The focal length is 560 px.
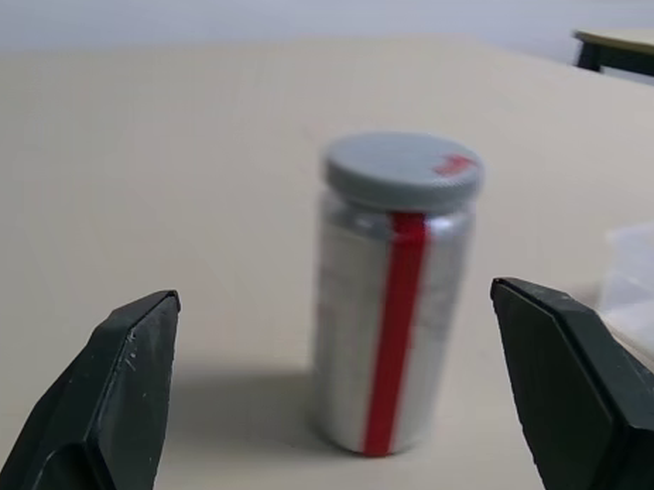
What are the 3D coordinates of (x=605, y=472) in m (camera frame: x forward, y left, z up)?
(0.082, -0.041, -0.034)

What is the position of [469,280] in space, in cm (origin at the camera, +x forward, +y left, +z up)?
(34.2, -8.6, -2.2)

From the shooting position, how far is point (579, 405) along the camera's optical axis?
8.9cm

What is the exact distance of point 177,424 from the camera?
224 millimetres

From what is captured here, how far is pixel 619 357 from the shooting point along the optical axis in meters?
0.09

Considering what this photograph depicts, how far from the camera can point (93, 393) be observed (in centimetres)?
8.3

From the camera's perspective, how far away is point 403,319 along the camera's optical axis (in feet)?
0.61

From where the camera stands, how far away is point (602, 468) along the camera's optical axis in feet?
0.27

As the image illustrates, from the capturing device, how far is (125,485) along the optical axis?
3.32 inches

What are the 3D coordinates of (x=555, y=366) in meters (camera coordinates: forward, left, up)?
(0.098, -0.040, -0.021)

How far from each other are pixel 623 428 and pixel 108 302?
27.6 cm

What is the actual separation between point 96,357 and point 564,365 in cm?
7.9

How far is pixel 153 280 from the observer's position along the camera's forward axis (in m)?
0.33

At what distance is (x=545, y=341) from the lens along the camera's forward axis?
4.03 inches
